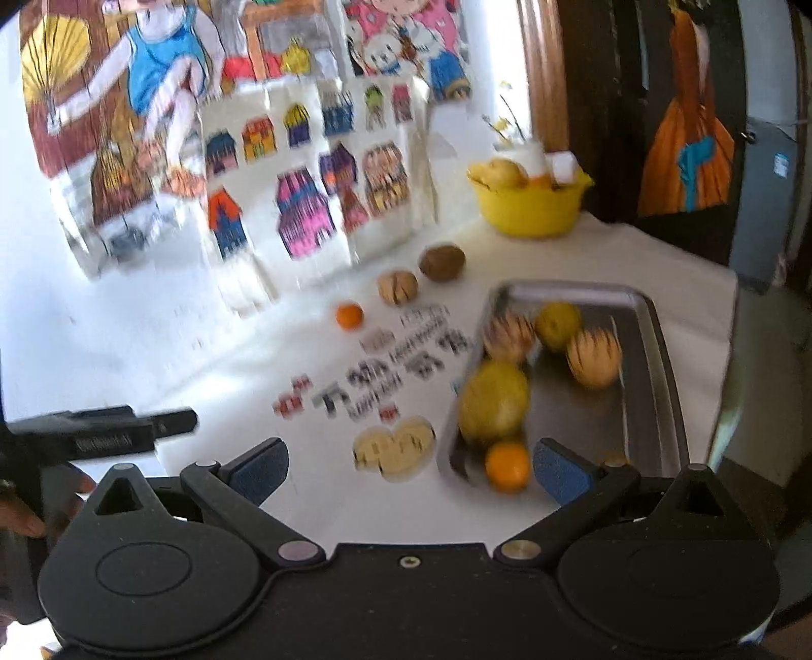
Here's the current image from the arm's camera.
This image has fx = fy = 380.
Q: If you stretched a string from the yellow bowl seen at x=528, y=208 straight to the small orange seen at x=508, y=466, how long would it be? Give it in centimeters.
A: 42.2
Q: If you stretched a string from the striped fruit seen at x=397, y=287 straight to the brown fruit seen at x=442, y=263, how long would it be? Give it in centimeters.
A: 7.5
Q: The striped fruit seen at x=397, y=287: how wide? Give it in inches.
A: 2.1
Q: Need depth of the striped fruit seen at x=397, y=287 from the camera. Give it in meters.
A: 0.471
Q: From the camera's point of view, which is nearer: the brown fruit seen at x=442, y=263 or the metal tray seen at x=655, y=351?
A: metal tray
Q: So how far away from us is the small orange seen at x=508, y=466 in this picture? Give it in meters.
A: 0.258
